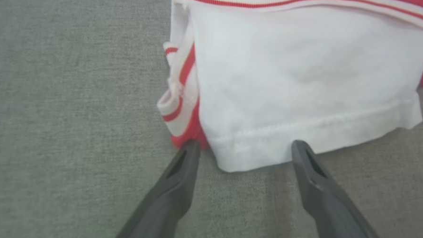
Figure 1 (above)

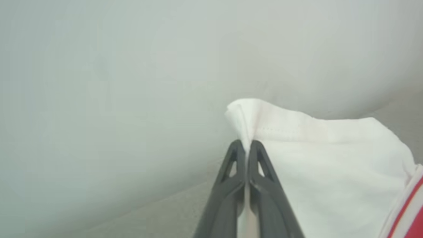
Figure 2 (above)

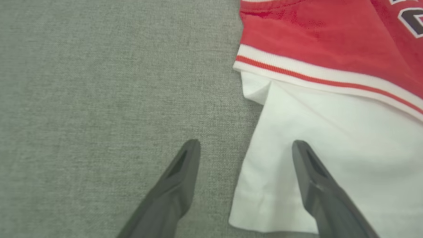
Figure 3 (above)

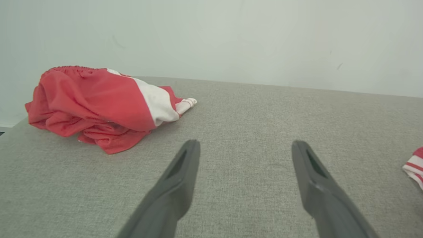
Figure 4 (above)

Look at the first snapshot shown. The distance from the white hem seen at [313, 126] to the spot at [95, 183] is 110 mm.
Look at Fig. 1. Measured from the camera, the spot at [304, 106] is 115 mm away.
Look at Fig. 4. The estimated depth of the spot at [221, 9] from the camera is 566 mm.
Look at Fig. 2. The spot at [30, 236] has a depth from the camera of 413 mm.
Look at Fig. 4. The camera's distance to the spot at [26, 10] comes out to 639 mm.
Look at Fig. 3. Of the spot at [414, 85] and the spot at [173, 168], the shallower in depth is the spot at [173, 168].
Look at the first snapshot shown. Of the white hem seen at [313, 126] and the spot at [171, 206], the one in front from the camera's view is the spot at [171, 206].
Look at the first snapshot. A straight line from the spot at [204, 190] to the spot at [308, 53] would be 86 mm long.
